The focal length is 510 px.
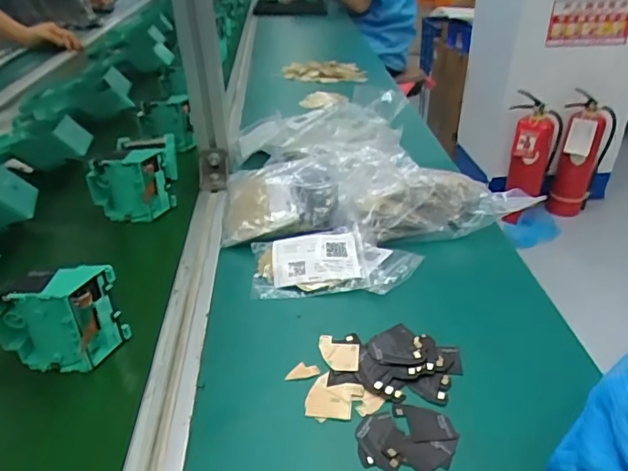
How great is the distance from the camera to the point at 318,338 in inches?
15.99

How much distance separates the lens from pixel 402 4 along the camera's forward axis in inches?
76.54

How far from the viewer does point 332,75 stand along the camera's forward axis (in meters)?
1.078

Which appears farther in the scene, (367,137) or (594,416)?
(367,137)

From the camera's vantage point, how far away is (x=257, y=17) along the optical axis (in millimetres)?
1722

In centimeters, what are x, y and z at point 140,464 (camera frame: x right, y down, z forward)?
(-10.8, 14.3, 31.7)

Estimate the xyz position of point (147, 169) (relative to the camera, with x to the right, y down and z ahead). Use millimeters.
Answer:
(-180, -71, 570)

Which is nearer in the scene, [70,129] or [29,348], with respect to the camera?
[29,348]

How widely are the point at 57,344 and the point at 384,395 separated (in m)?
0.247

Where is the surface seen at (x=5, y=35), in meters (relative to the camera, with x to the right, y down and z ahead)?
(-0.760, -0.493, 1.325)

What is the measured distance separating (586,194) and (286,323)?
2.030 m

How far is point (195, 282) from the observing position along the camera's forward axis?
1.580 feet

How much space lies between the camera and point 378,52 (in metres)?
1.941

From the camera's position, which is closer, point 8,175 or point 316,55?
point 8,175

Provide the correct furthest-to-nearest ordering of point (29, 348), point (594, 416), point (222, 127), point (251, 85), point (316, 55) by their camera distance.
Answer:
point (316, 55) → point (251, 85) → point (222, 127) → point (29, 348) → point (594, 416)

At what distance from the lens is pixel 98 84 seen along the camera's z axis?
2.861 ft

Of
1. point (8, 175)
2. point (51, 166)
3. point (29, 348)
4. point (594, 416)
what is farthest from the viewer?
point (51, 166)

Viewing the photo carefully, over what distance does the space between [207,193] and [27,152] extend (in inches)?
10.07

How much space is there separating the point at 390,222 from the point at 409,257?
0.045 metres

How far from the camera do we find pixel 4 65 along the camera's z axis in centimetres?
136.2

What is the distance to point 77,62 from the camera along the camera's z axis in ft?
4.391

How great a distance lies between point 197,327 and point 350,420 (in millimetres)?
157

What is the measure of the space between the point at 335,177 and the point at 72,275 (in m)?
0.308
